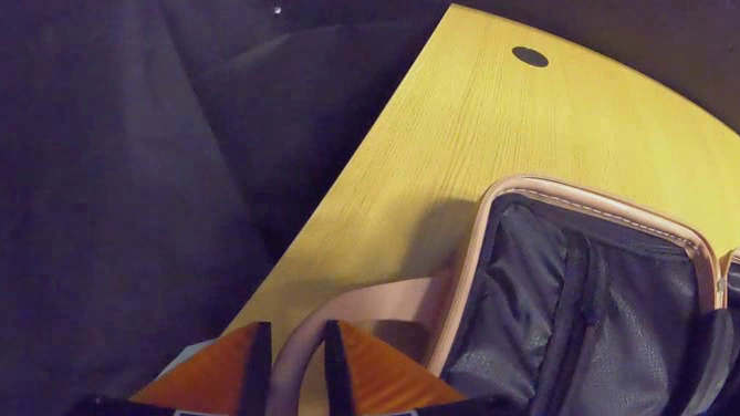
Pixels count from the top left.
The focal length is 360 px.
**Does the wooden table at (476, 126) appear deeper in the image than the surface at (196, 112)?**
no

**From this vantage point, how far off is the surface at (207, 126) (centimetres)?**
40.3

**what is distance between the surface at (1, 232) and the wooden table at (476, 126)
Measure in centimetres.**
50.3

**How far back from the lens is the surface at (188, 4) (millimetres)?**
297

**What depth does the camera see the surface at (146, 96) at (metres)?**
0.312

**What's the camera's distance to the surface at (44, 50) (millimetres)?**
185

